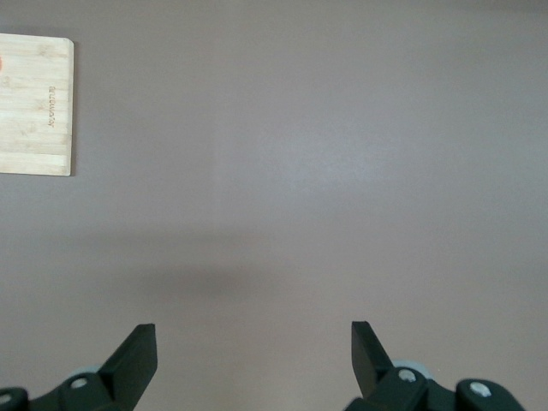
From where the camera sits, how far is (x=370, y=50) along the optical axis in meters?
0.600

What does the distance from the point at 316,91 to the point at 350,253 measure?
30.4cm

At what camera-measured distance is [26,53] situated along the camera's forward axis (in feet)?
1.878

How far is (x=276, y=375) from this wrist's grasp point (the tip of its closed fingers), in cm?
52.9

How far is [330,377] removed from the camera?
627mm

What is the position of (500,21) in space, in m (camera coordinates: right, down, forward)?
(0.411, -0.339, 0.602)

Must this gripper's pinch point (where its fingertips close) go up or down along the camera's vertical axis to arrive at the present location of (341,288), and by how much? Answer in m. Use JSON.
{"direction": "down", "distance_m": 0.092}

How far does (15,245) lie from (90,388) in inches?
25.75

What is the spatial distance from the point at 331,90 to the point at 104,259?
20.52 inches

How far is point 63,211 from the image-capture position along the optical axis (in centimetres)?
60.1

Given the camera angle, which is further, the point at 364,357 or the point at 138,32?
the point at 138,32

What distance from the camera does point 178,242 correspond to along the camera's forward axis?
0.609 metres

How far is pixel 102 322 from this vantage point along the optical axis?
613 mm

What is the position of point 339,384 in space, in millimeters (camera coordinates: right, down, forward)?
(121, 338, 628)

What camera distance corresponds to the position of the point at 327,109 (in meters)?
0.604

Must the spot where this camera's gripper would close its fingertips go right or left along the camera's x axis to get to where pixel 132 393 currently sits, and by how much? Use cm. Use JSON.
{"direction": "left", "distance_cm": 4.5}

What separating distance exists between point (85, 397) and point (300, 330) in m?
0.562

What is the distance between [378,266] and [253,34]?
1.587ft

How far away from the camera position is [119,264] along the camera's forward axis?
60.9 cm

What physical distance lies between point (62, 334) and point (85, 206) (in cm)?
24.3

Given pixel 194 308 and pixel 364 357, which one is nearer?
pixel 364 357

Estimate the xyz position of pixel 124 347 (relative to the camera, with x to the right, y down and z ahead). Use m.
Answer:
(-0.059, 0.055, 0.129)

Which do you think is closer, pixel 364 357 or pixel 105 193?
pixel 364 357

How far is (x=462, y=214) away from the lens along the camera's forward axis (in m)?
0.617

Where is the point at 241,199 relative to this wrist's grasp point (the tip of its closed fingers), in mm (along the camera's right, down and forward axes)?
(-53, -72, 444)
